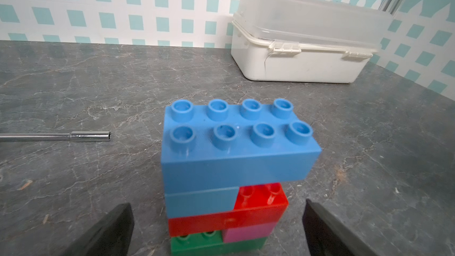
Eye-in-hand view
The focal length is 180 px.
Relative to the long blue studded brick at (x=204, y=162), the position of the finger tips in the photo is lower.
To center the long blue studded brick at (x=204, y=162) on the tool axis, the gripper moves 0.2 inches left and 1.8 inches up.
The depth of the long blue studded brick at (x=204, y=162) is 2.5 inches.
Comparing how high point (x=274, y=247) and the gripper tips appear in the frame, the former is lower.
